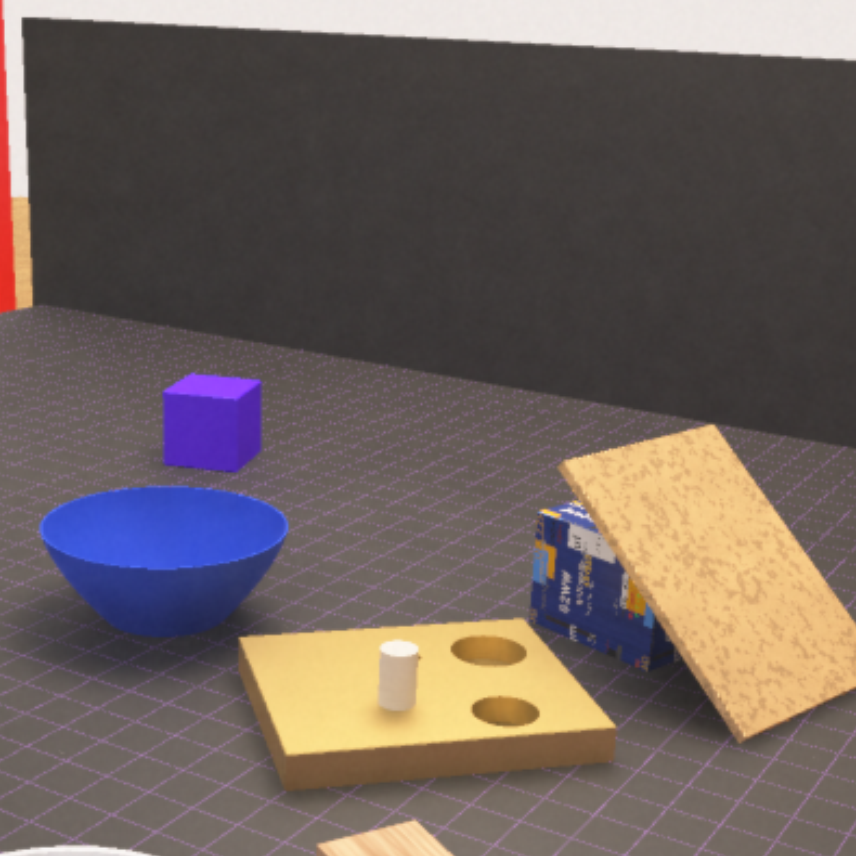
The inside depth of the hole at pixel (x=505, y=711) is 1.2 centimetres.
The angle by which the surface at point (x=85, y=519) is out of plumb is 25°.
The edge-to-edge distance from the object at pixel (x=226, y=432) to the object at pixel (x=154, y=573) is 17.2 centimetres.
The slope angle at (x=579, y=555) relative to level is 90°.
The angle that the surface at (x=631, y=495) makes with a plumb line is 50°.
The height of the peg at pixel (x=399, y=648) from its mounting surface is 2.4 centimetres.
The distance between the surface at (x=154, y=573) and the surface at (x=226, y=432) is 29.2 centimetres.
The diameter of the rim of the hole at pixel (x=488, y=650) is 3.4 centimetres.
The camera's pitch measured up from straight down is 74°.
